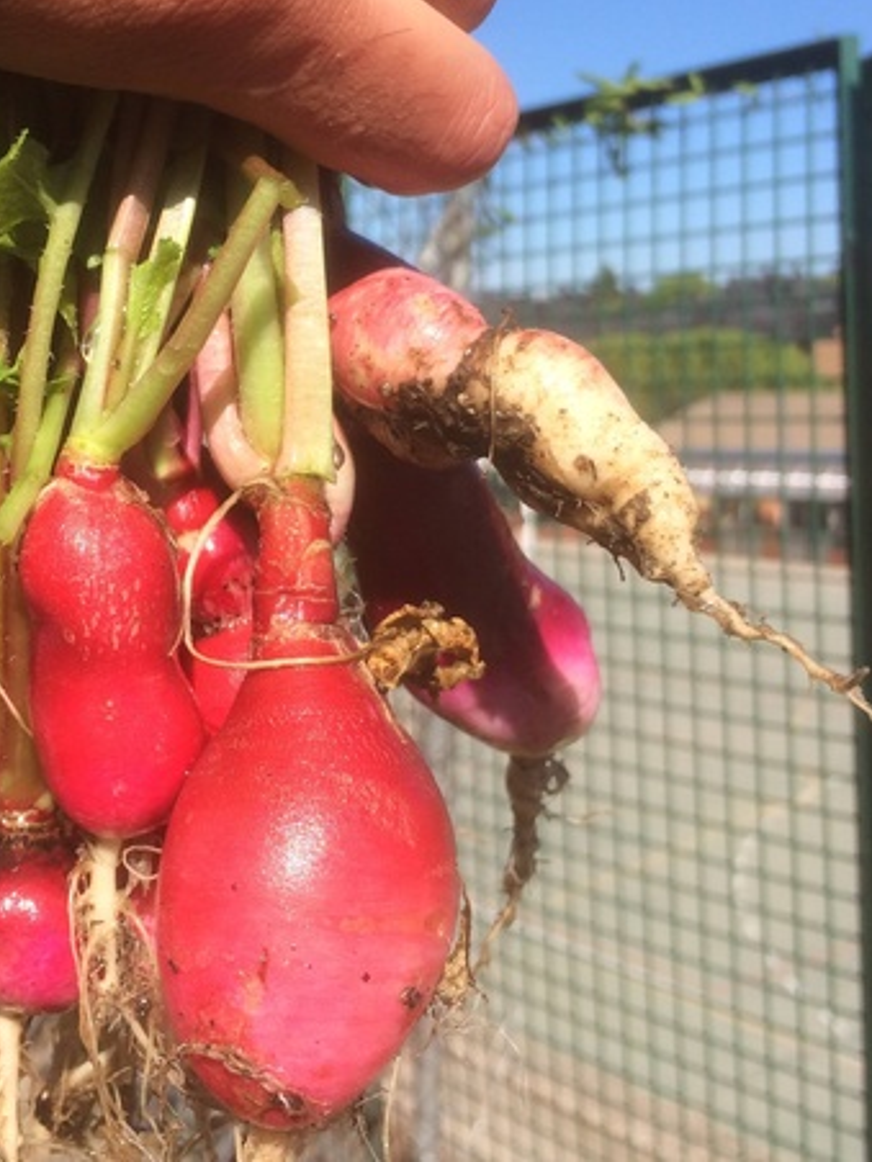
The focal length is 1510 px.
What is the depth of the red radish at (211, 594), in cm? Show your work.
Endpoints: (190, 486), (219, 726)
Physical size: about 3.6 cm
Size in the image = sqrt((219 - 190)^2 + (726 - 486)^2) = 242 px
Depth = focal length * physical size / size in the image = 1510 * 3.6 / 242 = 22.5 cm
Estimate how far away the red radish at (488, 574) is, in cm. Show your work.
Endpoints: (351, 431), (581, 736)
Physical size: about 6.8 cm
Size in the image = sqrt((581 - 351)^2 + (736 - 431)^2) = 382 px
Depth = focal length * physical size / size in the image = 1510 * 6.8 / 382 = 26.9 cm
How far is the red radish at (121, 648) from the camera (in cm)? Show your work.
Endpoints: (61, 459), (123, 839)
Physical size: about 5.3 cm
Size in the image = sqrt((123 - 61)^2 + (839 - 459)^2) = 385 px
Depth = focal length * physical size / size in the image = 1510 * 5.3 / 385 = 20.8 cm
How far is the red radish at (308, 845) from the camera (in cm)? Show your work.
Endpoints: (325, 505), (173, 1038)
Physical size: about 7.2 cm
Size in the image = sqrt((325 - 173)^2 + (1038 - 505)^2) = 554 px
Depth = focal length * physical size / size in the image = 1510 * 7.2 / 554 = 19.6 cm
